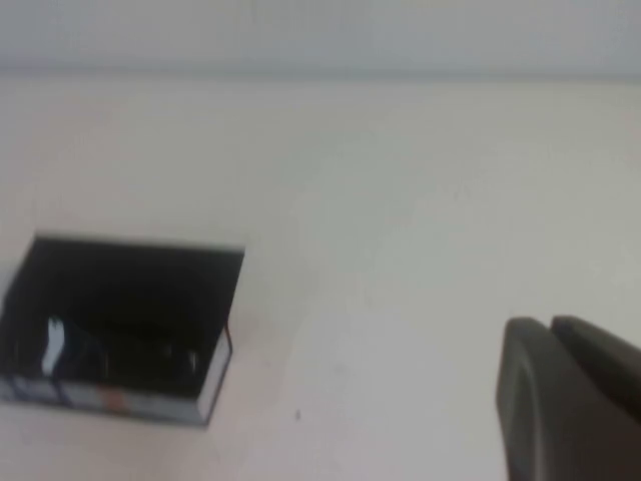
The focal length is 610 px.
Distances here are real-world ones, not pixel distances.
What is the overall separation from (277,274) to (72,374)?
0.594ft

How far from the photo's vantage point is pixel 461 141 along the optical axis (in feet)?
2.096

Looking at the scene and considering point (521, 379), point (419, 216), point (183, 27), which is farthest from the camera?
point (183, 27)

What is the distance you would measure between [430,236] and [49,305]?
12.29 inches

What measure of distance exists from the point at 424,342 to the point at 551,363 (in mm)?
366

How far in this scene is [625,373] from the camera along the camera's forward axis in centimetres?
9.3

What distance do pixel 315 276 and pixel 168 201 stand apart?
0.590 feet

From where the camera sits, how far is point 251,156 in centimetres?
64.2

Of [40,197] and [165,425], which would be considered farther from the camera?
[40,197]

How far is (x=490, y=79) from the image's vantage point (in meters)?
0.720

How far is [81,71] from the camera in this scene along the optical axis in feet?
2.610

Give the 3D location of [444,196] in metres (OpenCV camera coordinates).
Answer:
(0.119, -0.054, 0.577)

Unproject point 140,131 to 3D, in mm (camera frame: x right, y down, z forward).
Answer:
(-201, -137, 689)

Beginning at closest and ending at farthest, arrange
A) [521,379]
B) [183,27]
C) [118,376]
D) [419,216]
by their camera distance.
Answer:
[521,379] < [118,376] < [419,216] < [183,27]

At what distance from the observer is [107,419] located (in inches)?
16.60

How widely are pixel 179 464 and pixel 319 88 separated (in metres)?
0.487

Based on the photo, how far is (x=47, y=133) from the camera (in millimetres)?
697

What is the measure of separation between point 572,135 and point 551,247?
0.175 metres

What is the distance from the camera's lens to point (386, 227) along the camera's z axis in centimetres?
55.0

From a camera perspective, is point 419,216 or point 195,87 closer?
point 419,216

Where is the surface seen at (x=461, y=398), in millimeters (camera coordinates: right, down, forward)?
(98, 100, 420)

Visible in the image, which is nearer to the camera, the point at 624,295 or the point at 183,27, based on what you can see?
the point at 624,295

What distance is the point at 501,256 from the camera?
1.694ft
